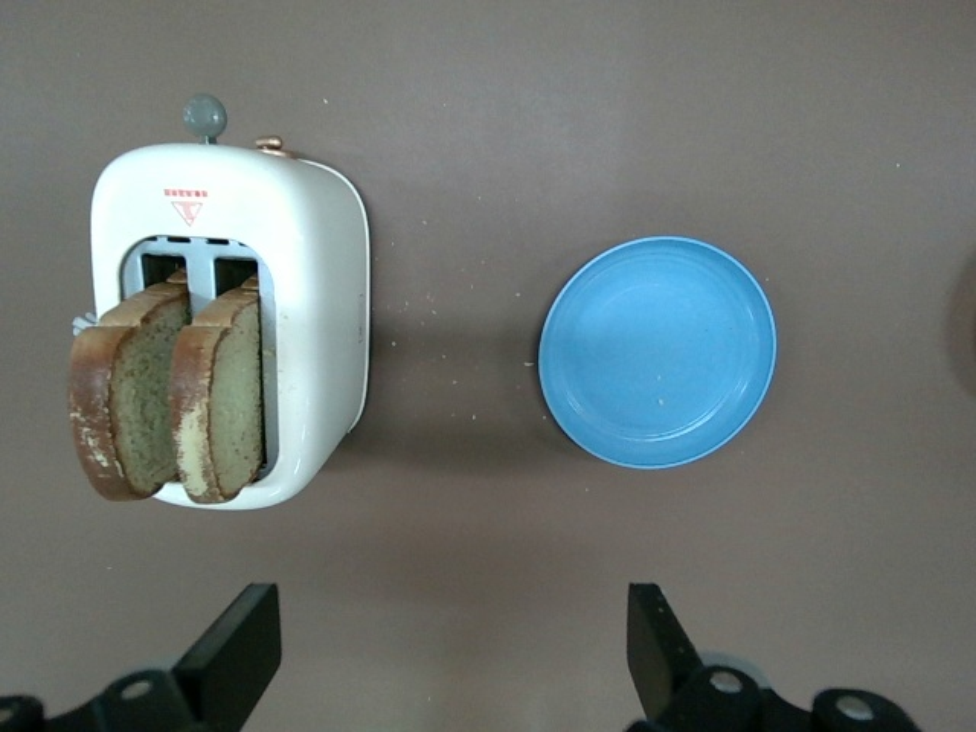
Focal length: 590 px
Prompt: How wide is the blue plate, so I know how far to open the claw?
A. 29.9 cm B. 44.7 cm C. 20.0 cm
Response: C. 20.0 cm

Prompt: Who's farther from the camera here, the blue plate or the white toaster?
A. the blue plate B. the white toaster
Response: A. the blue plate

